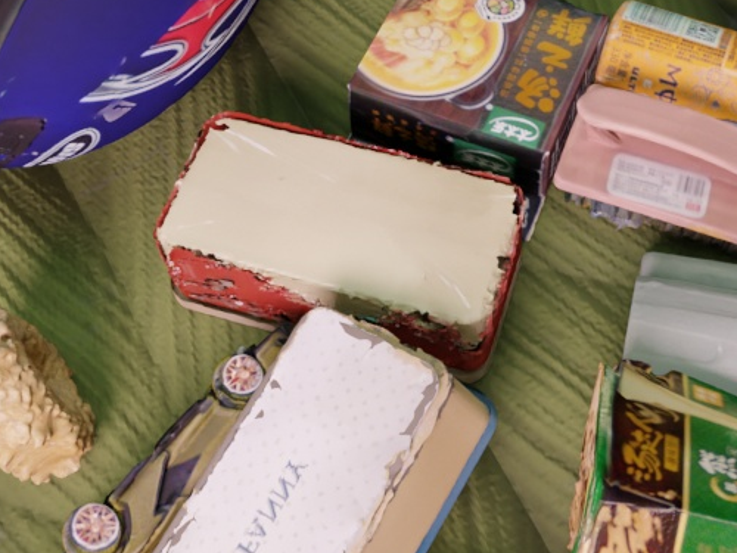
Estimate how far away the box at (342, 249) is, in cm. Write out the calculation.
Edges: (167, 197), (511, 287)
Real span ≈ 17.3 cm
Apparent span = √((511 - 167)² + (287 - 197)²) = 356 px
Focal length ≈ 1350 px
Distance from the camera = focal length × real span / apparent span = 1350 × 17.3 / 356 = 65.6 cm
